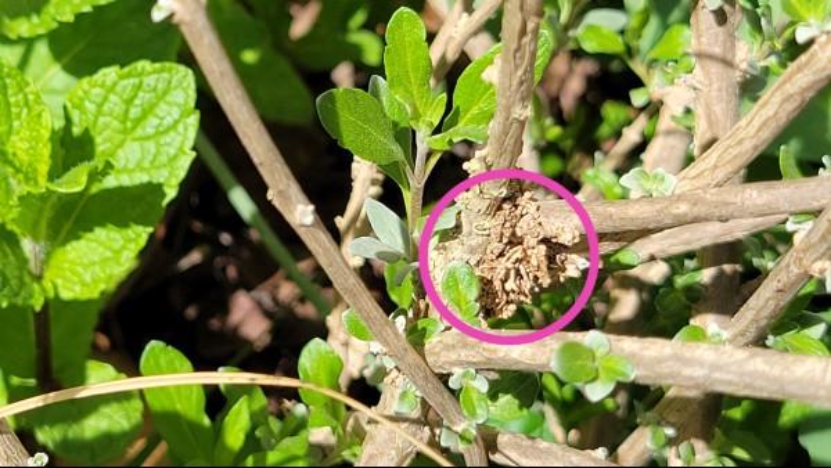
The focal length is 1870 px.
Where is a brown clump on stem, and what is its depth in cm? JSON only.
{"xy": [522, 256], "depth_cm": 35.0}
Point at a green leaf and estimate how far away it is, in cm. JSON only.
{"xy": [140, 126], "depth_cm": 40.4}
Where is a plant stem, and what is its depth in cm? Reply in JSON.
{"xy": [258, 222], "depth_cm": 44.1}
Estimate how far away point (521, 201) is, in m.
0.347
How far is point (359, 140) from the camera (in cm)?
34.8
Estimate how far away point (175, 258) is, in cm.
49.9
